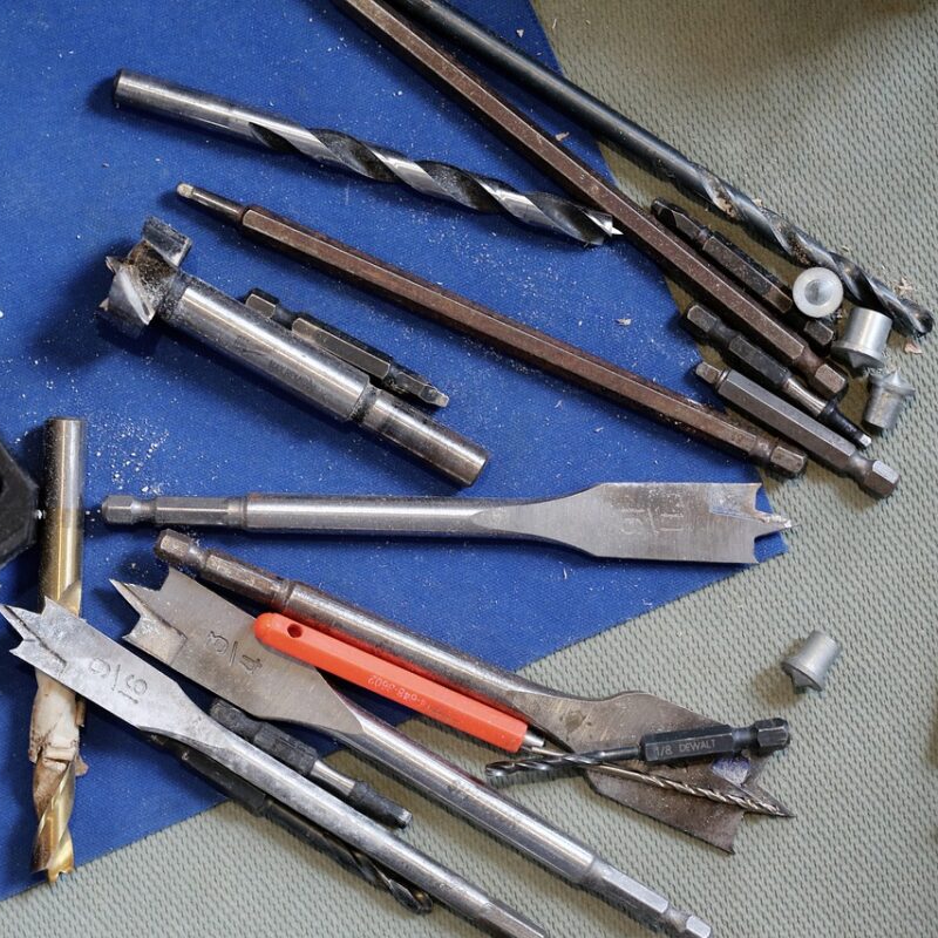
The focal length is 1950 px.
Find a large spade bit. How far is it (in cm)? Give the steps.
Location: (509, 695)
Edge pixels: (158, 538), (770, 801)
Size in pixels = √((770 − 158)² + (801 − 538)²) = 666 px
Real size ≈ 15.0 cm
Distance = focal length × real size / size in pixels = 1950 × 15.0 / 666 = 43.9 cm
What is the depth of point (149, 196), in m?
0.45
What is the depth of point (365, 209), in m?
0.45
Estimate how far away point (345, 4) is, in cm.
45.1
